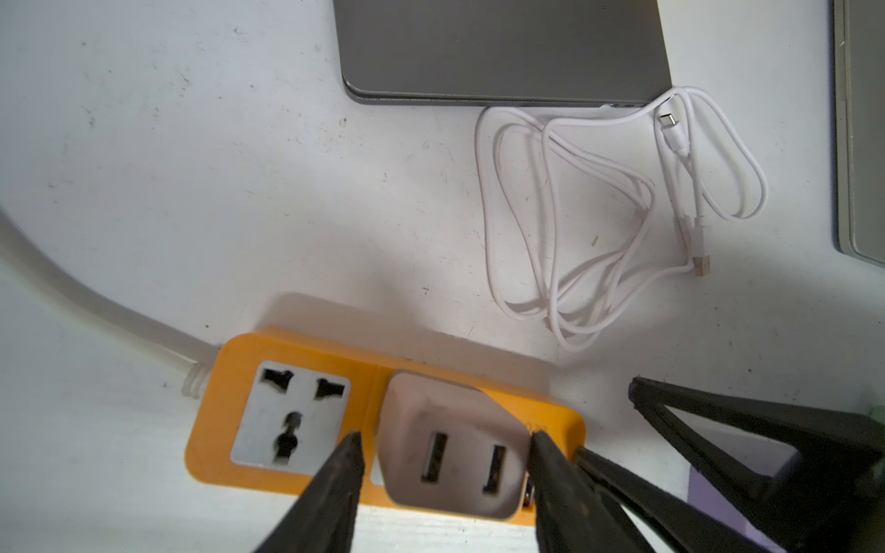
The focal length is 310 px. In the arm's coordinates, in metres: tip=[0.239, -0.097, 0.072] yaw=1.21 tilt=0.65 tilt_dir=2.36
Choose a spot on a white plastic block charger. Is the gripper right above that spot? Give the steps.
White plastic block charger: pixel (450, 431)
Spot straight below the gripper: (440, 446)
Offset right in the image ≈ -0.001 m
Offset up in the image ≈ 0.009 m
Image right, in the arm's axes = (cos(yaw), sin(yaw)) = (cos(1.21), sin(1.21)) = (0.353, 0.936)
Image up, in the arm's axes = (-sin(yaw), cos(yaw)) = (-0.936, 0.353)
Move = offset right × image right + offset up × image up = -0.001 × (0.353, 0.936) + 0.009 × (-0.936, 0.353) = (-0.009, 0.002) m
Goal = tip + move = (0.239, -0.097) + (-0.009, 0.002) = (0.230, -0.095) m
Distance to move = √((-0.009)² + 0.002²) = 0.009 m
Lined up (within 0.02 m)? 0.009 < 0.02, so yes
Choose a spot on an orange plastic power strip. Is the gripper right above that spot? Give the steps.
Orange plastic power strip: pixel (217, 406)
Spot straight below the gripper: (440, 446)
Offset right in the image ≈ -0.071 m
Offset up in the image ≈ 0.007 m
Image right, in the arm's axes = (cos(yaw), sin(yaw)) = (cos(1.21), sin(1.21)) = (0.353, 0.936)
Image up, in the arm's axes = (-sin(yaw), cos(yaw)) = (-0.936, 0.353)
Move = offset right × image right + offset up × image up = -0.071 × (0.353, 0.936) + 0.007 × (-0.936, 0.353) = (-0.032, -0.064) m
Goal = tip + move = (0.239, -0.097) + (-0.032, -0.064) = (0.207, -0.161) m
Distance to move = √((-0.032)² + (-0.064)²) = 0.072 m
Lined up (within 0.02 m)? 0.072 ≥ 0.02, so no
